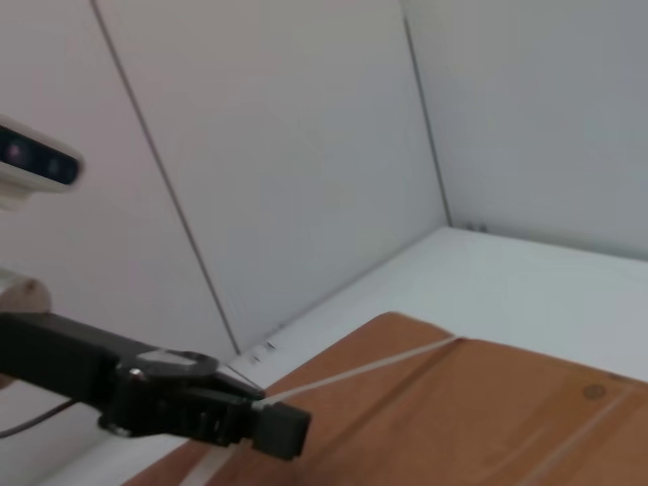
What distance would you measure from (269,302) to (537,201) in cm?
41.1

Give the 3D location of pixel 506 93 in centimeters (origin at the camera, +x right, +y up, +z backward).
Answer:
(24.0, 20.6, -84.2)

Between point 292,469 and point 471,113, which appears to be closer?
point 292,469

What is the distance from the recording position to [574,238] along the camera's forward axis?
85.6 centimetres

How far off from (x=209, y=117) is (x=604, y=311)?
53.3cm

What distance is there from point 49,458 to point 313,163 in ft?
1.692

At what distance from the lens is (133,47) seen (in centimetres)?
72.8

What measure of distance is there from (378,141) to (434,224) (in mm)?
193

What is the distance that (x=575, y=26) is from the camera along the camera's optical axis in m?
0.720

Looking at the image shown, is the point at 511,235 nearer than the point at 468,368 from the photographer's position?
No

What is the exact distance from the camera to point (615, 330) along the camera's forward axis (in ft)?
2.169

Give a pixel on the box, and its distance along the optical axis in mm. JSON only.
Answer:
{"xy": [486, 415], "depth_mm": 579}

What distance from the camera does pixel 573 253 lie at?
2.758 feet

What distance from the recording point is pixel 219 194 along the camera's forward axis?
821 millimetres

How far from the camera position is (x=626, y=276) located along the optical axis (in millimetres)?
749

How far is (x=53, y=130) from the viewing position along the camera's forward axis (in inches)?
27.37

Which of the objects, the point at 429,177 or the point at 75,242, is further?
the point at 429,177

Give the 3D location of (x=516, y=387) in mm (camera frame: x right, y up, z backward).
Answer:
(182, -140, -603)
